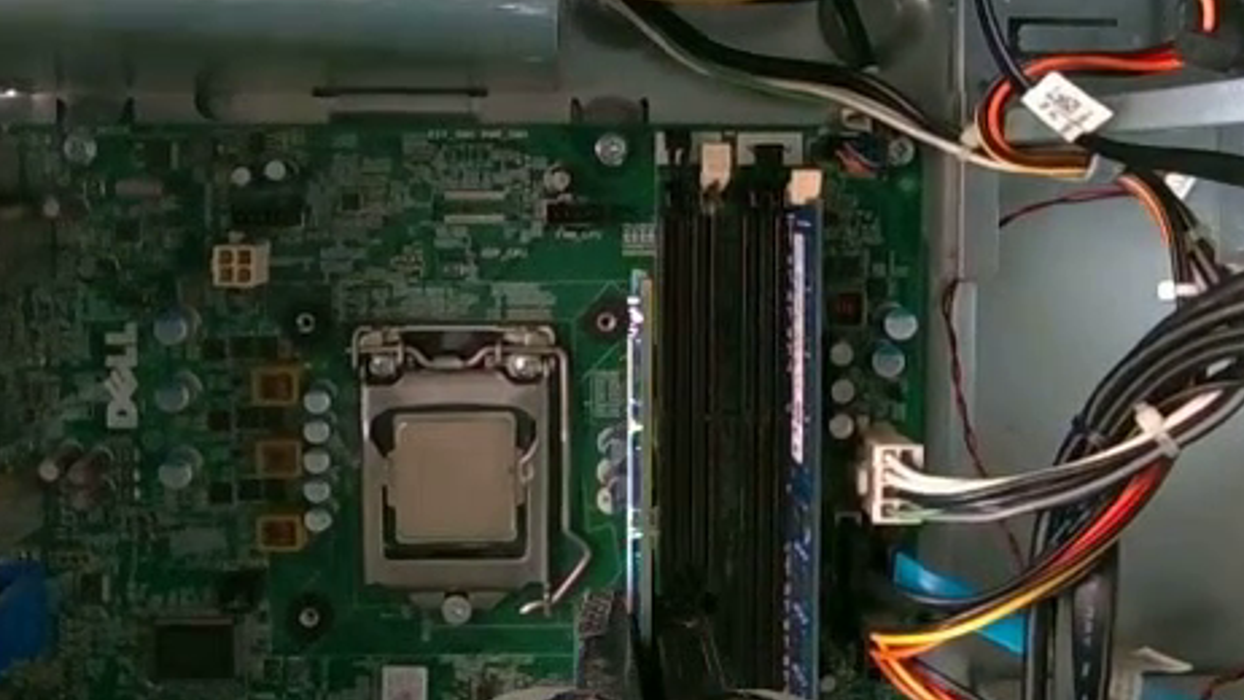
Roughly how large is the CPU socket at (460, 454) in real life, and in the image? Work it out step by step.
True size ≈ 6.6 cm
Opposite edges: (460, 327), (460, 593)
Size in pixels = 593 - 327 = 266 px
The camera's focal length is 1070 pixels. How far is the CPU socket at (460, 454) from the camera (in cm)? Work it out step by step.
Distance = focal length * true size / size in pixels = 1070 * 6.6 / 266 = 26.5 cm
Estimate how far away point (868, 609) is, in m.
0.252
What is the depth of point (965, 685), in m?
0.258
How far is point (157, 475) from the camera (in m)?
0.266
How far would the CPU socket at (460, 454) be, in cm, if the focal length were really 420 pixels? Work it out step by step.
Distance = focal length * true size / size in pixels = 420 * 6.6 / 266 = 10.4 cm
